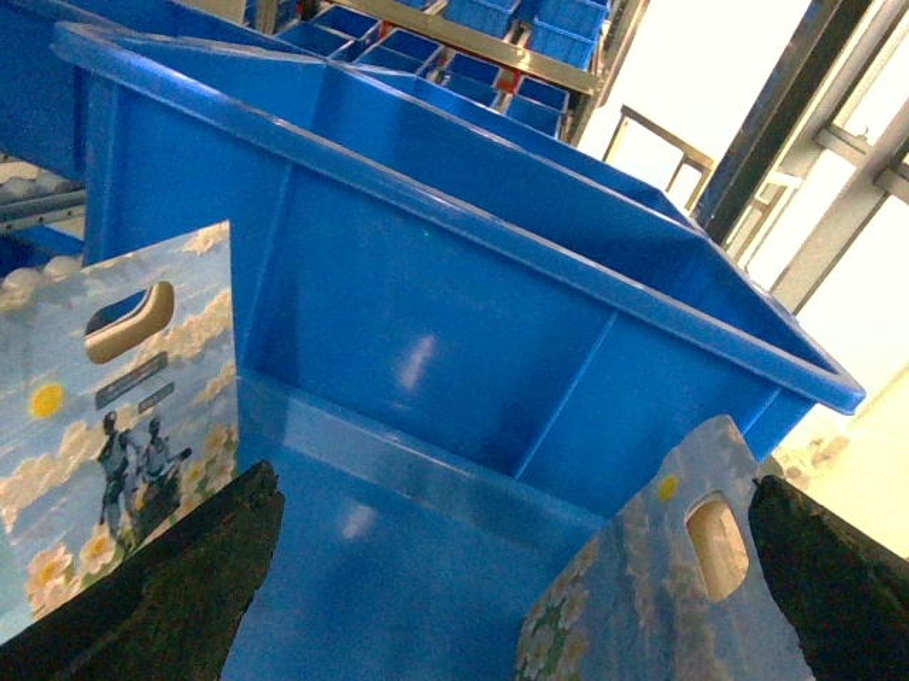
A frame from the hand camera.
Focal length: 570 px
[request] Before grasping the flower gift bag at <118, 369>, should you move the gripper right? (Y/N)
[reply] N
[request] Along the approach vector, what's the offset from the TCP to the flower gift bag at <118, 369>?
[reply] 8.5 cm
